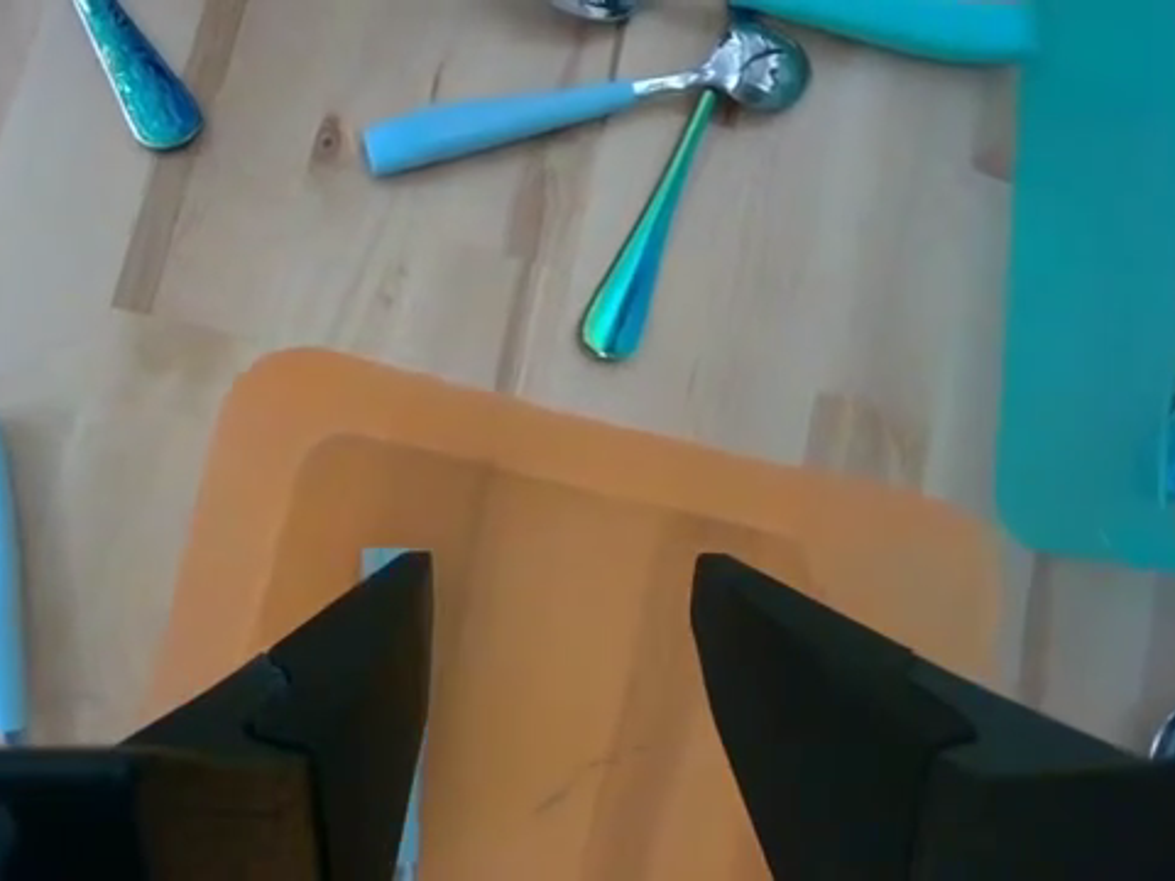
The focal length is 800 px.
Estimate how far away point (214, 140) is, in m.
0.241
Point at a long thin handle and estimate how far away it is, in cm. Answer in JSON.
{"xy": [157, 106], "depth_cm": 23.6}
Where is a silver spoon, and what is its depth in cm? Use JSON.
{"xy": [757, 72], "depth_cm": 26.3}
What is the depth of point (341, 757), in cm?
6.5
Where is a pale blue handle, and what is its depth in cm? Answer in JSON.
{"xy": [456, 130], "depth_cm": 24.2}
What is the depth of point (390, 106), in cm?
25.0
